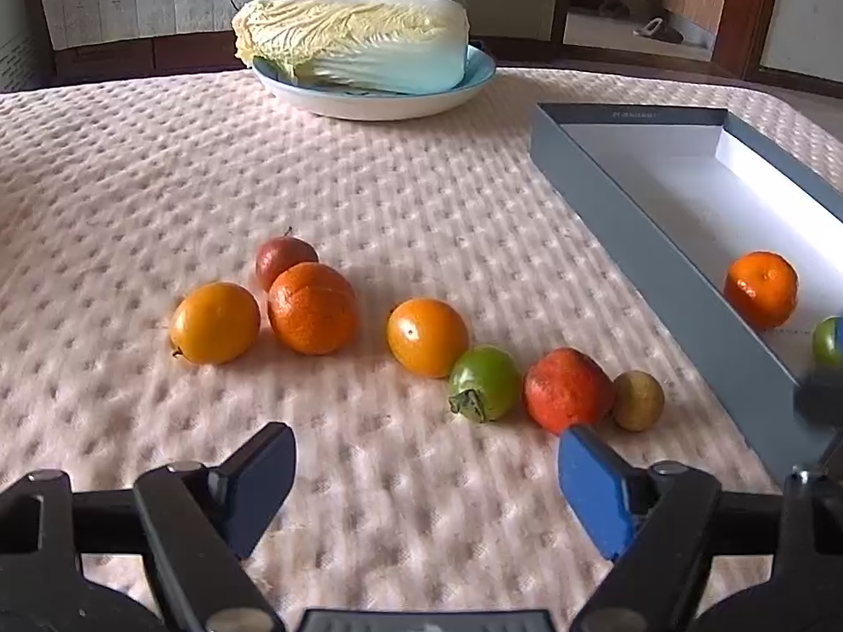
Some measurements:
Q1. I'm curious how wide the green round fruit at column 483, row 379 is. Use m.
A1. 0.028 m wide.

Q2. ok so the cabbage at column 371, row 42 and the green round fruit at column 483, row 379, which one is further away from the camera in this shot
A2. The cabbage is the more distant one.

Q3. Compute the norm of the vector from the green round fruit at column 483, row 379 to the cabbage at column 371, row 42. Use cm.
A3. Roughly 33.1 cm in a straight line.

